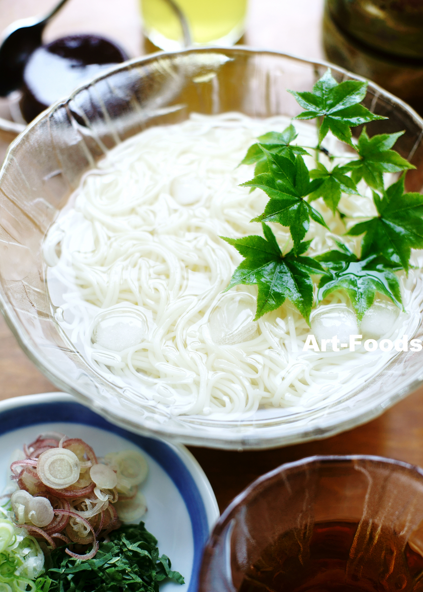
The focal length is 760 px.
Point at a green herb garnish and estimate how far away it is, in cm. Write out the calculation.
Pixel: (330, 188)
Opposite edges: (307, 321), (345, 82)
Apparent size = √((345 - 307)² + (321 - 82)²) = 242 px
Real size ≈ 12.1 cm
Depth = focal length · real size / apparent size = 760 · 12.1 / 242 = 38.0 cm
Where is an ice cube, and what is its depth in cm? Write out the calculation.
Pixel: (120, 328)
Opposite edges: (92, 335), (146, 321)
Apparent size = √((146 - 92)² + (335 - 321)²) = 56 px
Real size ≈ 2.8 cm
Depth = focal length · real size / apparent size = 760 · 2.8 / 56 = 38.0 cm
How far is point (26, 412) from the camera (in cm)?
39.0
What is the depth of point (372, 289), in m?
0.380
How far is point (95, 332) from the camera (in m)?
0.383
